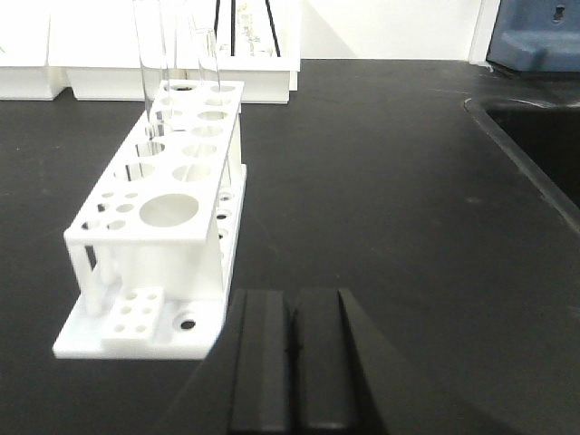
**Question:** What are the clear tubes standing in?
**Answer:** The white rack with holes

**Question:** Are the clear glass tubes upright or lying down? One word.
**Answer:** Upright

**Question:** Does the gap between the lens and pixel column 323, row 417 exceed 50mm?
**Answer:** Yes.

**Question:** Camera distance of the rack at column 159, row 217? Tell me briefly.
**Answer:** Estimated at 251mm.

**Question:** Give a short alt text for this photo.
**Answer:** White test tube rack on a black bench

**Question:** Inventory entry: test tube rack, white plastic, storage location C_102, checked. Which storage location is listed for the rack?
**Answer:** C_102

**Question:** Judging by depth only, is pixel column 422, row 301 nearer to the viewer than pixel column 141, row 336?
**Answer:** No.

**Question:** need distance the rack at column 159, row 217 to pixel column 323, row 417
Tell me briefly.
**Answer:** Around 195mm.

